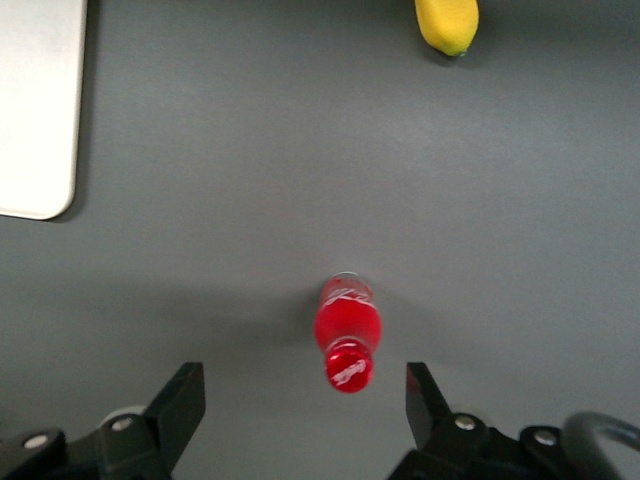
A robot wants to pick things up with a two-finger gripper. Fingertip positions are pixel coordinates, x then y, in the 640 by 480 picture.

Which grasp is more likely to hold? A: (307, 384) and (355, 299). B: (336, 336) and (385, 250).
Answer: A

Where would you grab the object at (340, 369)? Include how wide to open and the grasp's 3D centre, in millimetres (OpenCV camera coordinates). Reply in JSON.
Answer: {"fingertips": [[308, 344], [389, 334]], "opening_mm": 52, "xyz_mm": [16, 64, 248]}

